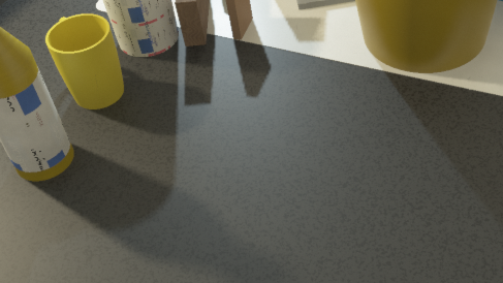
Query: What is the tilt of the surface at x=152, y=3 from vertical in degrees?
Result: 2
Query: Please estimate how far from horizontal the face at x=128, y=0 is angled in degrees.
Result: 89
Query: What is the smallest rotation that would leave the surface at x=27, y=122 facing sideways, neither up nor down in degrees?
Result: 0
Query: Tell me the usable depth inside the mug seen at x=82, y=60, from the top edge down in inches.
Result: 3.5
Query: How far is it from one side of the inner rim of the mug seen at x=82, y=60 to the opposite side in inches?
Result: 2.6
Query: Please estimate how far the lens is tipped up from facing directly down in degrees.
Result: 45
